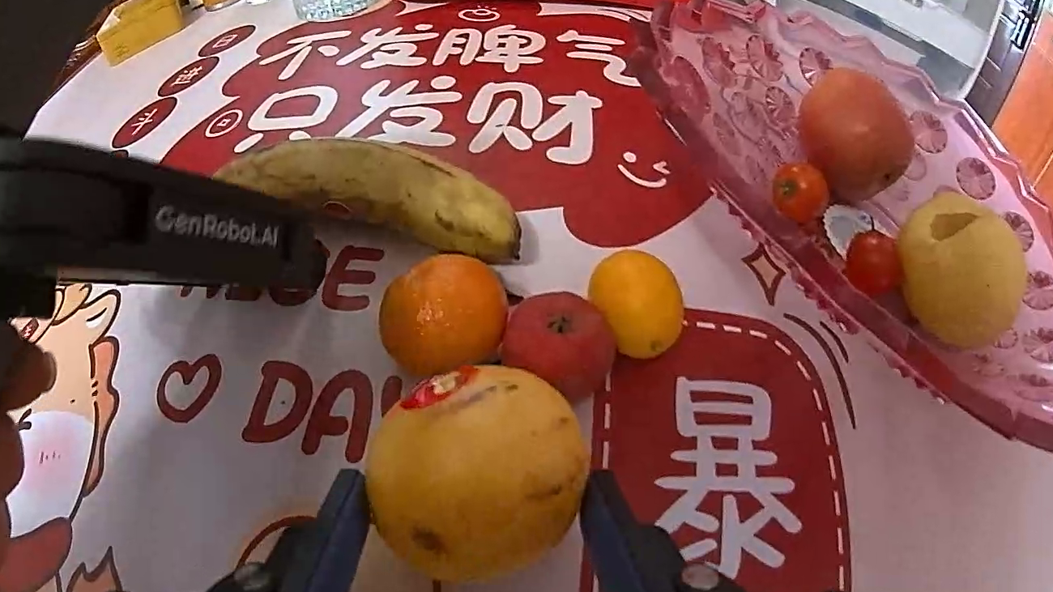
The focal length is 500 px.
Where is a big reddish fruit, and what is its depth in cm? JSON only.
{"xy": [857, 136], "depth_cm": 16.3}
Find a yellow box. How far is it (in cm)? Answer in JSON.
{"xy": [146, 19], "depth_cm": 37.0}
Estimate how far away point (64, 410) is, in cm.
16.4
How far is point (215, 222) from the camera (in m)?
0.080
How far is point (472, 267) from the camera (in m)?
0.147
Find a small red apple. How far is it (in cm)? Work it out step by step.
Location: (560, 337)
Endpoints: (510, 313), (610, 367)
Apparent span = √((610 − 510)² + (367 − 313)²) = 114 px
True span ≈ 3.3 cm
Distance = focal length × true span ÷ apparent span = 500 × 3.3 ÷ 114 = 14.5 cm
